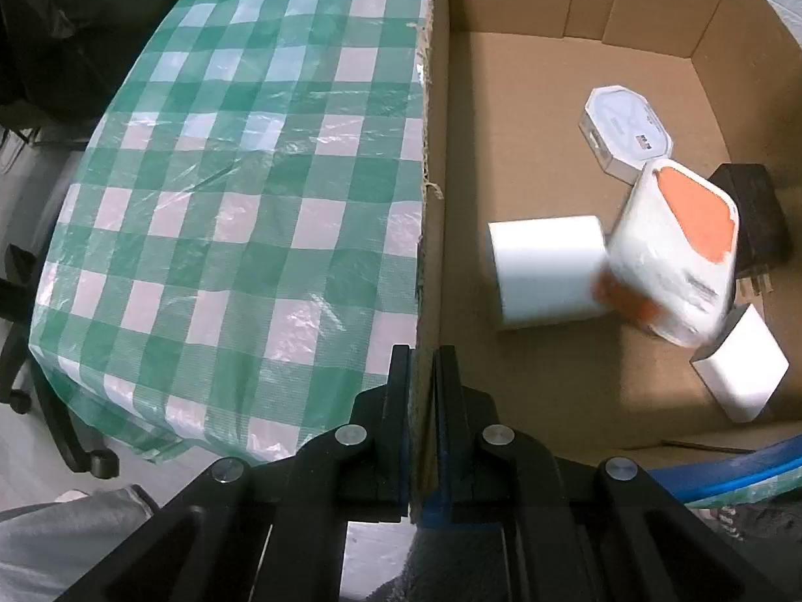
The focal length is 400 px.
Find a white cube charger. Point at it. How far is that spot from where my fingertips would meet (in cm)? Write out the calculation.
Where the fingertips would meet: pixel (418, 357), depth ≈ 13.1 cm
White cube charger: pixel (544, 270), depth ≈ 18.2 cm
Ahead = object depth − fingertip depth = 18.2 − 13.1 = 5.1 cm
Right of the fingertips ≈ 5.9 cm
Down from the fingertips ≈ -2.7 cm
Distance = √(ahead² + right² + down²) = √(5.1² + 5.9² + (-2.7)²) = 8.3 cm
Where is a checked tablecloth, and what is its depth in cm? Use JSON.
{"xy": [228, 205], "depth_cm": 25.2}
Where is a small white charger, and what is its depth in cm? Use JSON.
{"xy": [743, 374], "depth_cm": 15.7}
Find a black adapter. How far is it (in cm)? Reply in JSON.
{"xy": [756, 212], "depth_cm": 17.1}
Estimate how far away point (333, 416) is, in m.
0.195
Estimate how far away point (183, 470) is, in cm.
60.4
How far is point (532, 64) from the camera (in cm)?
26.8
